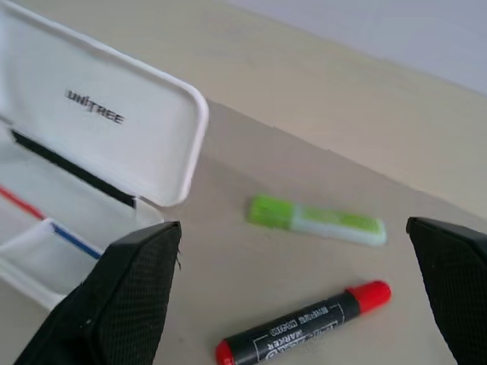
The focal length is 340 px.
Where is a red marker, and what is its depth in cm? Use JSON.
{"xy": [302, 328], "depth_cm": 20.2}
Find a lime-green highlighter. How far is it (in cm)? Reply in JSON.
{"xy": [316, 220], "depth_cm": 27.2}
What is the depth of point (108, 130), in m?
0.257
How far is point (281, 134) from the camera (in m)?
0.373
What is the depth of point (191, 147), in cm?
23.7
